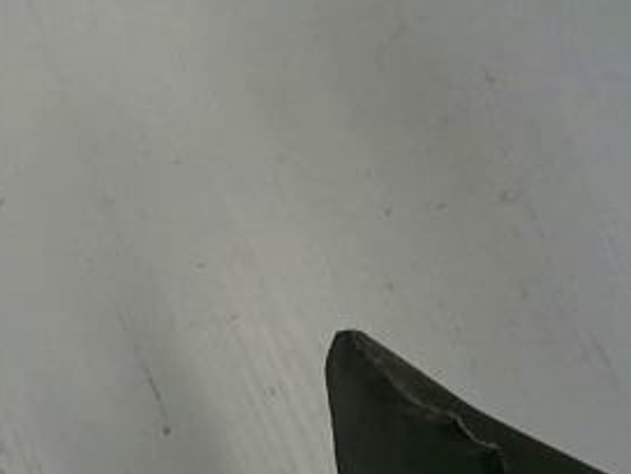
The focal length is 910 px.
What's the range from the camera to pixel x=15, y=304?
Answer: 27.5cm
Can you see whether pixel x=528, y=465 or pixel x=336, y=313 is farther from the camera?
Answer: pixel x=336, y=313
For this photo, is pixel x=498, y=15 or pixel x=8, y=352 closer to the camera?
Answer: pixel x=8, y=352
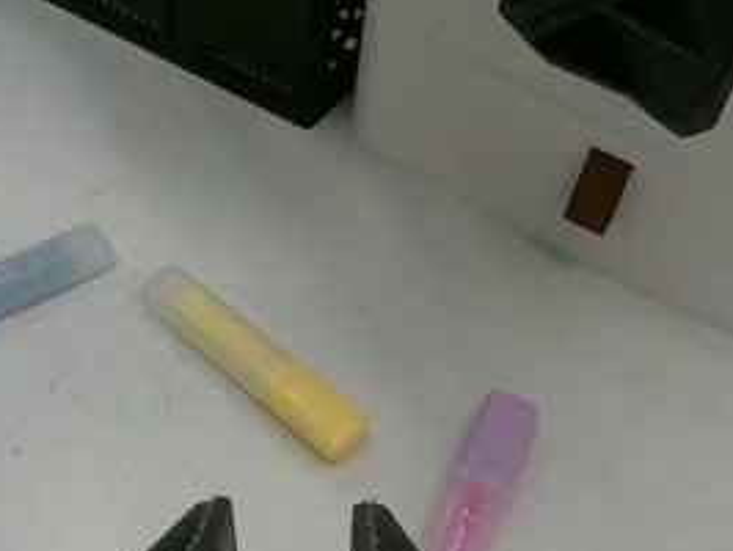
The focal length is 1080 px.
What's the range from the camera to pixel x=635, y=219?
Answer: 48.2cm
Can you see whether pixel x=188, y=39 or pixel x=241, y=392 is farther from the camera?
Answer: pixel x=188, y=39
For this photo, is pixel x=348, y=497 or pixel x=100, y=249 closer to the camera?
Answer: pixel x=348, y=497
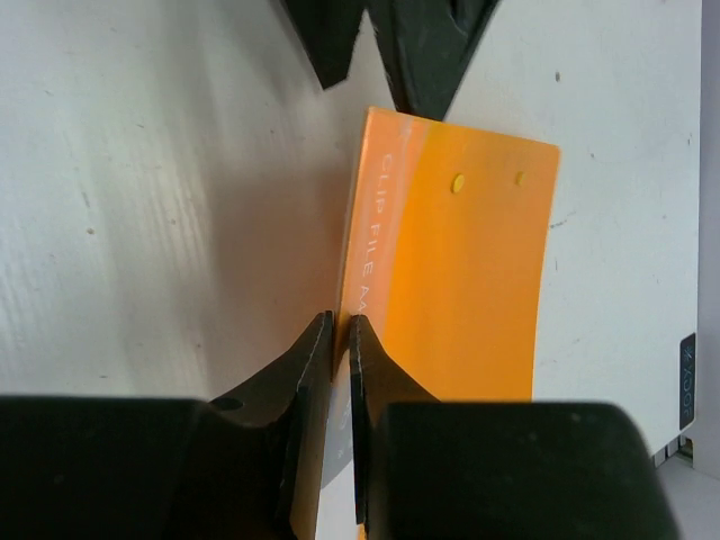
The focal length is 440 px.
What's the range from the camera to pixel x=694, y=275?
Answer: 46.8cm
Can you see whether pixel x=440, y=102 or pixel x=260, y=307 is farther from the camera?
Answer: pixel x=260, y=307
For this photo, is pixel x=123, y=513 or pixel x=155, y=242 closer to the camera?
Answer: pixel x=123, y=513
